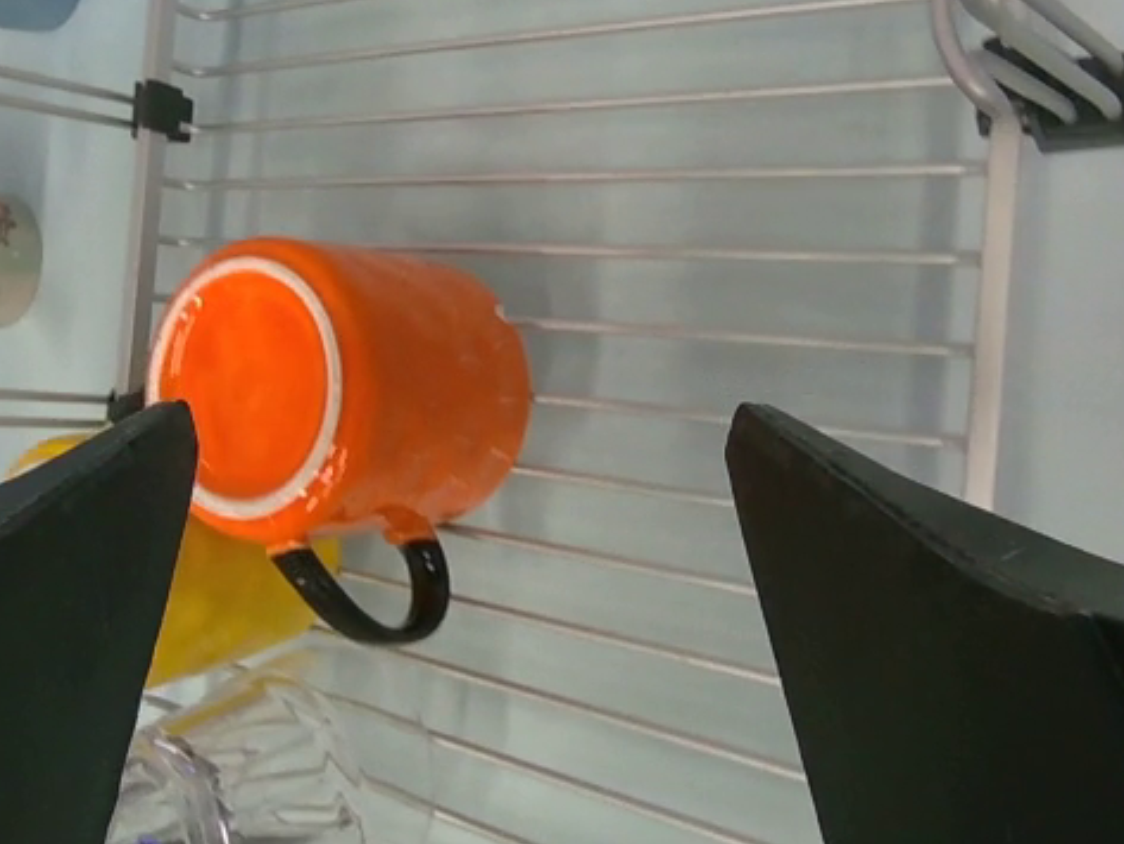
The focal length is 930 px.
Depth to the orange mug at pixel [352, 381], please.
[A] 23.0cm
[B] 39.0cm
A
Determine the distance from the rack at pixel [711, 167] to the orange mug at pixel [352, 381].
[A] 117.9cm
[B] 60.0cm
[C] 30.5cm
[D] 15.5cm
D
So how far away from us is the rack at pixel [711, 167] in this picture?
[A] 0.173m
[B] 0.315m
B
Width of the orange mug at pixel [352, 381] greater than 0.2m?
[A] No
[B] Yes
A
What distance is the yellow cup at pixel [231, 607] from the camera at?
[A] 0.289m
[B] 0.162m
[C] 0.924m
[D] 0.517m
A
